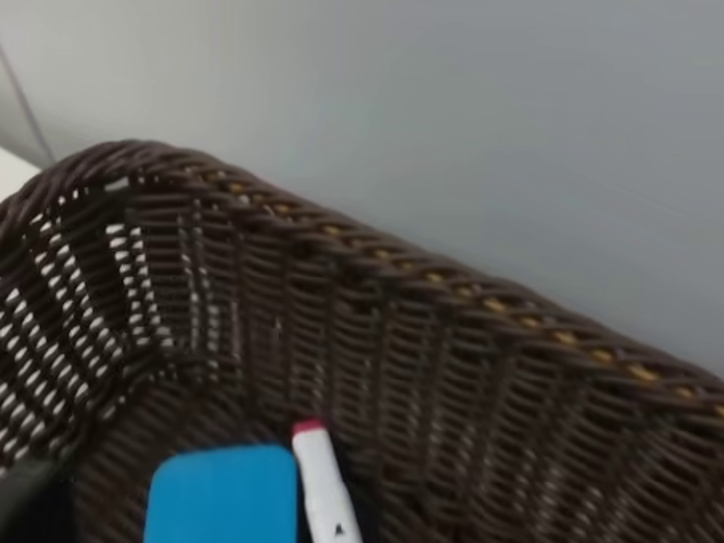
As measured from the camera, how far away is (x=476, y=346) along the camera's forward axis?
0.34 metres

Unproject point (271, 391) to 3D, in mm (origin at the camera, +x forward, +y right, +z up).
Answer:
(411, -38, -51)

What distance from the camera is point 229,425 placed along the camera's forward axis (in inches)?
16.42

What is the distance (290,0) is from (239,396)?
0.558 ft

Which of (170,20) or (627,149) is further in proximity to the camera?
(170,20)

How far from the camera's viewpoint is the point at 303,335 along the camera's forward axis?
38.6 centimetres

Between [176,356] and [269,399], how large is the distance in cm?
5.3

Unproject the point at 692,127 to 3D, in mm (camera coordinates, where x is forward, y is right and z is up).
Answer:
(323, 111, 48)

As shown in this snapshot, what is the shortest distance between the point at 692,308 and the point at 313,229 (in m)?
0.15

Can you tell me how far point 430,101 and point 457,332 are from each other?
105mm

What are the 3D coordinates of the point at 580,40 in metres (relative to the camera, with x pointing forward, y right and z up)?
(0.327, 0.074, 0.079)

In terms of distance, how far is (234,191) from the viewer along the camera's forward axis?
1.222 ft

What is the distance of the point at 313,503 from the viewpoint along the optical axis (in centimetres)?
35.2

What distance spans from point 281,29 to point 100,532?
220 millimetres

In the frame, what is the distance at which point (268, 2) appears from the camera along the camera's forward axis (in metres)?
0.41

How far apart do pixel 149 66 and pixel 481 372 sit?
0.25 m

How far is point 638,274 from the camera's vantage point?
37.9 cm

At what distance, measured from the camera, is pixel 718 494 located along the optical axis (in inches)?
11.91

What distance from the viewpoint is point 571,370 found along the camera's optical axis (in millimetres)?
319

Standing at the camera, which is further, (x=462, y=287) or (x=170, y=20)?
(x=170, y=20)
